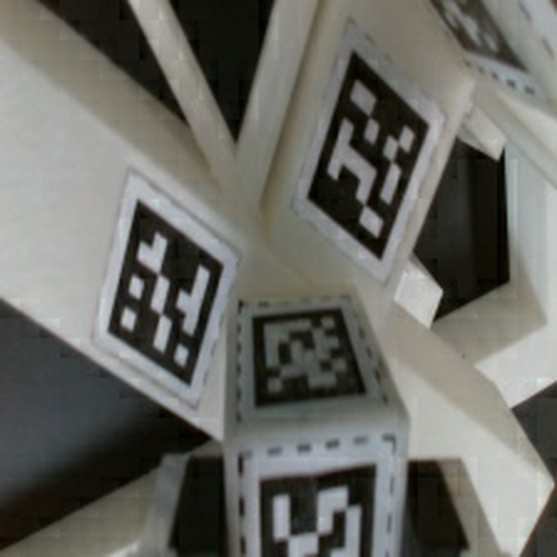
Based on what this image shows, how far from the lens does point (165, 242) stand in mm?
90

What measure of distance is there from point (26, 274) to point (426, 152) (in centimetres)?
9.2

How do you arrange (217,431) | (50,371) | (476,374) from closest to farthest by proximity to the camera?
(217,431) < (476,374) < (50,371)

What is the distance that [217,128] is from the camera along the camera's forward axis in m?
0.094

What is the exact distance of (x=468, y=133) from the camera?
0.177m

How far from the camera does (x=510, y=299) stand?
20.9 centimetres

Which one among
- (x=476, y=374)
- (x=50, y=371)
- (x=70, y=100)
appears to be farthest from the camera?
(x=50, y=371)

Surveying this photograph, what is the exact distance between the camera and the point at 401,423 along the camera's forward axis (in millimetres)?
62

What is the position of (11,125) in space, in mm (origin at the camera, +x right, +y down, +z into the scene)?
(-56, -17, 81)

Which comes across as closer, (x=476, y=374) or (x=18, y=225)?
(x=18, y=225)

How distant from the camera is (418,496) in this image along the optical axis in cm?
7.1

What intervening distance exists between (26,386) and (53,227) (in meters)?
0.143

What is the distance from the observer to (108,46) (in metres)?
0.170

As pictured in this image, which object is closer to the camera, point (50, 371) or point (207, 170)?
point (207, 170)

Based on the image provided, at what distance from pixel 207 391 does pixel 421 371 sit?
0.057 meters

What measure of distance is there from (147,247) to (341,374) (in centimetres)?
4.7

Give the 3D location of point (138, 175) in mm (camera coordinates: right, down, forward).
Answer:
(-32, -12, 87)

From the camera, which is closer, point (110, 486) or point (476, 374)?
point (476, 374)

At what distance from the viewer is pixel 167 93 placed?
17.5 centimetres

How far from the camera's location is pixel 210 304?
3.73 inches

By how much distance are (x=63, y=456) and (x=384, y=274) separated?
0.622 ft

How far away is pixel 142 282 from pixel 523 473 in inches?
4.30

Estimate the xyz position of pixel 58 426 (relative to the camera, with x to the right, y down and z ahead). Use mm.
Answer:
(-117, 45, 206)
